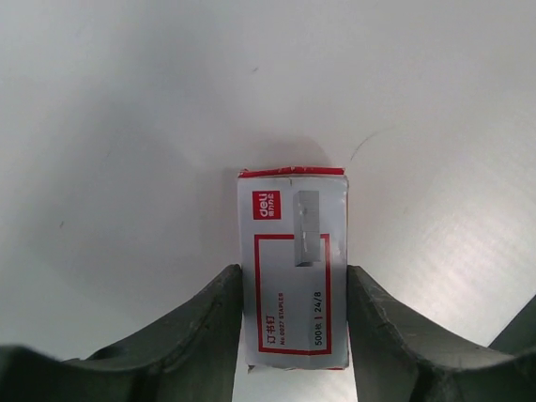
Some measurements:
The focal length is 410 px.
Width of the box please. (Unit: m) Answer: 0.036
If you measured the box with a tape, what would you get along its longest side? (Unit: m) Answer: 0.069
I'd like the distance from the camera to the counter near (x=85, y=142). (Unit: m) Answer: 0.158
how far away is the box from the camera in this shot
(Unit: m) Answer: 0.138
